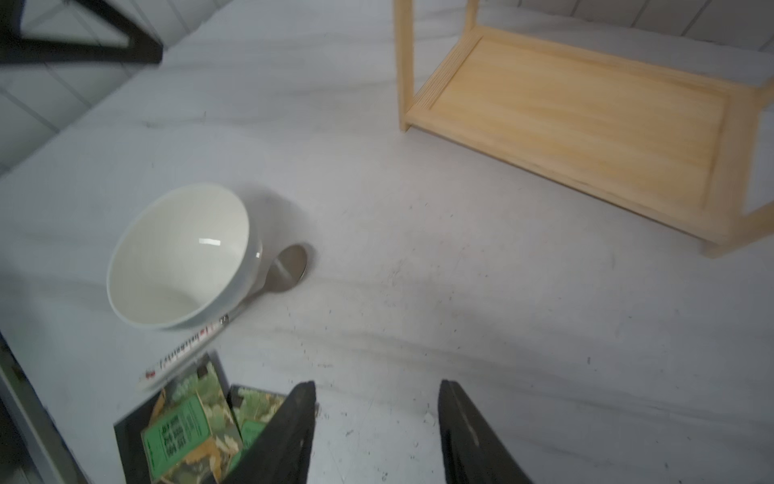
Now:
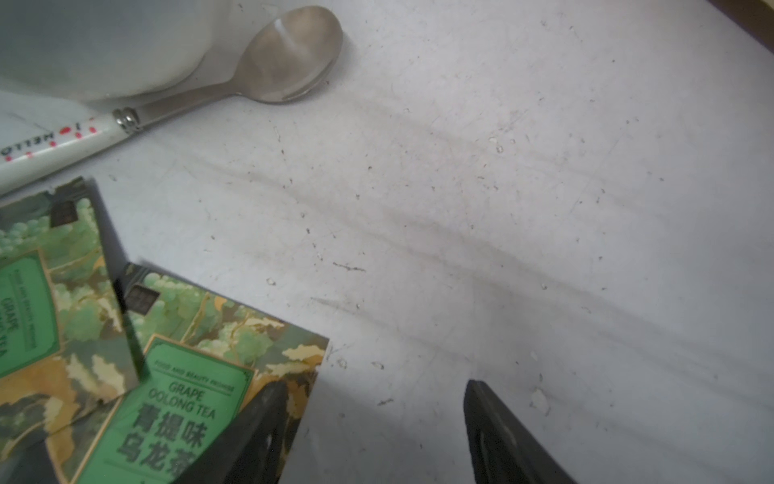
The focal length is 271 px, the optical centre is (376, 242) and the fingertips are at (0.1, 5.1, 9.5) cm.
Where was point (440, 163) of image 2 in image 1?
[364, 299]
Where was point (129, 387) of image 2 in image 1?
[239, 447]
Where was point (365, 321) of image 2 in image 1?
[335, 392]
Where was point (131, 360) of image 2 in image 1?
[238, 434]
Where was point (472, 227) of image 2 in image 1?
[384, 330]
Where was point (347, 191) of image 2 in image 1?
[321, 326]
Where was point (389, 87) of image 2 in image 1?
[335, 267]
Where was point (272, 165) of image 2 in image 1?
[285, 322]
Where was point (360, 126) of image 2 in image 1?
[323, 291]
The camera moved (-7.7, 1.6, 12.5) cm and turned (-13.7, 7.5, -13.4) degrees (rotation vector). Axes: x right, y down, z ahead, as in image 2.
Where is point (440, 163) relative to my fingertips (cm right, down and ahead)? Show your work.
In image 1: (364, 299)
Lens distortion: small
Corrected for the turn = (364, 299) rotated by (13.7, -7.5, 13.4) degrees = (323, 226)
Parallax in x = 323 − 440 = -117 px
Pixels from centre = 323 − 376 = -53 px
Depth = (focal length × move right − pixels from centre × move ahead) / parallax = (271 × (-7.7) − (-53) × 12.5) / (-117) = (-2086.7 − (-662.5)) / (-117) = -1424.2 / (-117) = 12.2 cm
Right of the camera ≈ 2.9 cm
Down from the camera ≈ -3.3 cm
From the fingertips = (right, down, depth) − fingertips = (2.9, -3.3, 12.2) − (0.1, 5.1, 9.5) = (2.8, -8.4, 2.7) cm
Between the fingers? no
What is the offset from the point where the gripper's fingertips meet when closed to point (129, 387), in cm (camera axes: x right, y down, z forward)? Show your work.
In image 1: (239, 447)
Lens distortion: small, but non-square pixels can throw off triangulation
Depth by eye ≈ 9.1 cm
Right of the camera ≈ -8.3 cm
Down from the camera ≈ 4.6 cm
From the fingertips = (right, down, depth) − fingertips = (-8.3, 4.6, 9.1) − (0.1, 5.1, 9.5) = (-8.4, -0.5, -0.4) cm
Between the fingers? no
